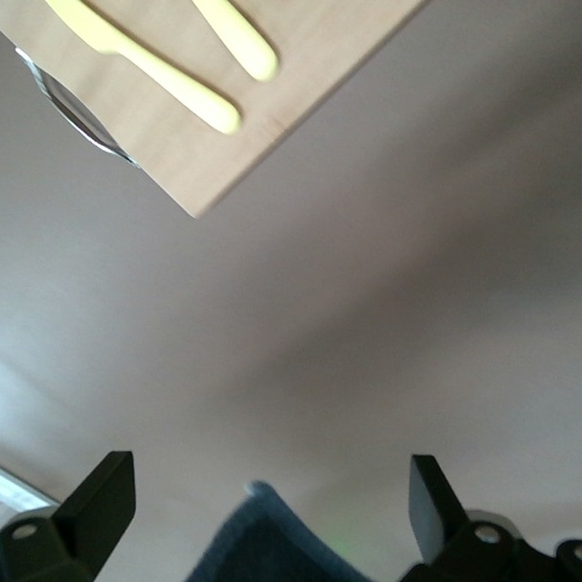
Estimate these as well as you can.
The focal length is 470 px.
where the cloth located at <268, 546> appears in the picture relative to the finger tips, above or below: below
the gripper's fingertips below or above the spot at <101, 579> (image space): above
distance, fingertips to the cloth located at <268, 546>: 1 inch
